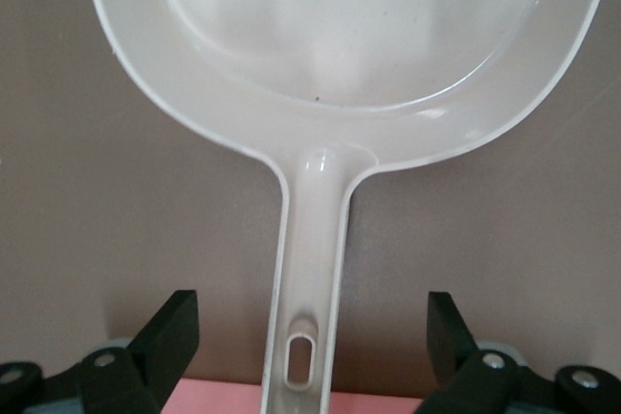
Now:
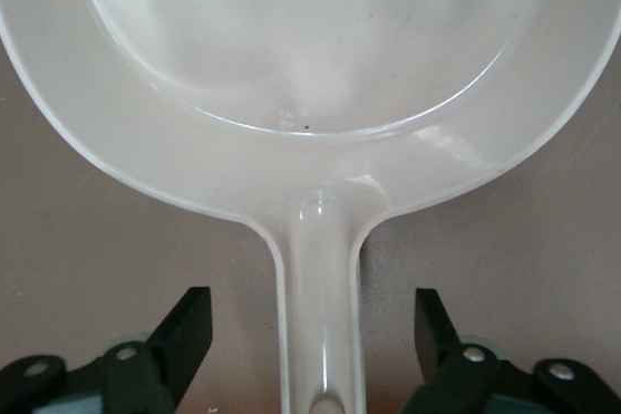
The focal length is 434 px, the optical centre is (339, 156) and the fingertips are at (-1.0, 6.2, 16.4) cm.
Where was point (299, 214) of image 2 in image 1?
[306, 165]
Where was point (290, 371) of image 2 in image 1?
[281, 285]
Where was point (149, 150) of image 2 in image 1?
[193, 92]
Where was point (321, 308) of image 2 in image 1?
[312, 244]
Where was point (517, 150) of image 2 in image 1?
[485, 134]
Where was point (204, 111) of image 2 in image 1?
[236, 72]
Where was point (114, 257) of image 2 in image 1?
[132, 188]
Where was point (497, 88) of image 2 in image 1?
[478, 89]
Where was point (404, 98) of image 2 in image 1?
[401, 86]
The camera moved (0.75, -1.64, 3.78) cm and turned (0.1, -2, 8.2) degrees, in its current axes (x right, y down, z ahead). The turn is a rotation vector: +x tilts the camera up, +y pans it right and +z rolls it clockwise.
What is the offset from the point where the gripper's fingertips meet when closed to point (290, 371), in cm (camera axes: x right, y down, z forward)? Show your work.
Match in image 1: (281, 285)
Lens distortion: small
With the camera's turn undone = (281, 285) rotated by (-0.1, 2, -8.2) degrees = (315, 291)
Shift in y = 291 - 371 = -80 px
Pixels from centre = 291 - 156 = 135 px
Depth = (focal length * move down - pixels from centre * move ahead) / shift = (434 * (-1.64) - 135 * 3.78) / (-80) = (-711.76 - 510.3) / (-80) = -1222.06 / (-80) = 15.3 cm
Right of the camera = (x - centre x) * depth / focal length = (290 - 339) * 15.3 / 434 = -1.7 cm
Down from the camera = (y - centre y) * depth / focal length = (371 - 156) * 15.3 / 434 = 7.6 cm
Offset = (right, down, depth) - fingertips = (-1.7, 7.6, 15.3) - (-1.0, 6.2, 16.4) = (-0.7, 1.4, -1.1) cm
Would closing now pinch that exact spot? maybe
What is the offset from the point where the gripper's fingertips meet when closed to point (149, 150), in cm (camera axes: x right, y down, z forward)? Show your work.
Match in image 1: (193, 92)
Lens distortion: small
With the camera's turn undone = (193, 92) rotated by (-0.1, 2, -8.2) degrees = (202, 114)
Shift in x = 202 - 149 = 53 px
Pixels from centre = 202 - 339 = -137 px
Depth = (focal length * move right - pixels from centre * move ahead) / shift = (434 * 0.75 - (-137) * 3.78) / 53 = (325.5 - (-517.86)) / 53 = 843.36 / 53 = 15.9 cm
Right of the camera = (x - centre x) * depth / focal length = (149 - 339) * 15.9 / 434 = -7.0 cm
Down from the camera = (y - centre y) * depth / focal length = (150 - 156) * 15.9 / 434 = -0.2 cm
Offset = (right, down, depth) - fingertips = (-7.0, -0.2, 15.9) - (-1.0, 6.2, 16.4) = (-6.0, -6.4, -0.5) cm
Would closing now pinch that exact spot? no
